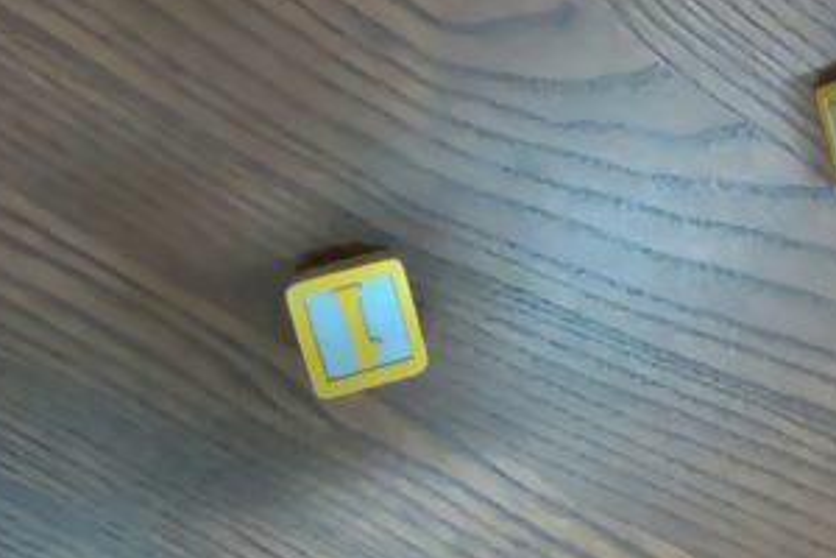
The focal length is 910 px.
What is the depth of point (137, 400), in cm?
25.1
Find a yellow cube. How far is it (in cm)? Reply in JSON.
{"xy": [358, 330], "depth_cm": 22.5}
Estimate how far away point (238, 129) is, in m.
0.24
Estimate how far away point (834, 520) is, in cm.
29.0
